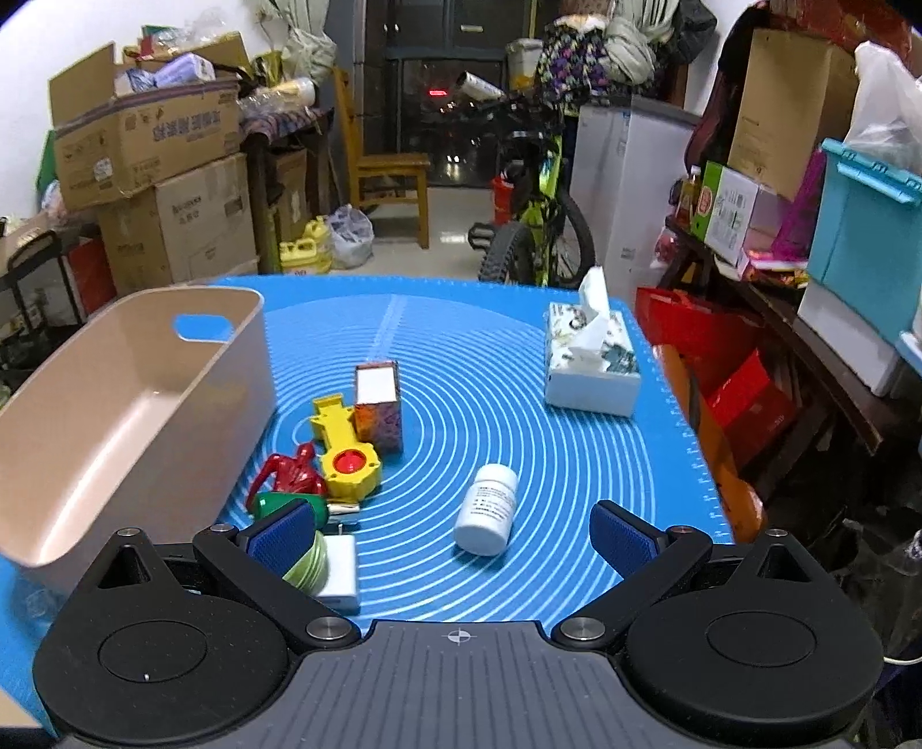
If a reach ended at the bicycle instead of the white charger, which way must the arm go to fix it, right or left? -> left
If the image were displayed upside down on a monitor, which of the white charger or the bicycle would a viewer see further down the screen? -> the bicycle
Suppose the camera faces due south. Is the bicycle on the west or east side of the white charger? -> west
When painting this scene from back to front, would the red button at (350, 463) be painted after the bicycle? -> yes
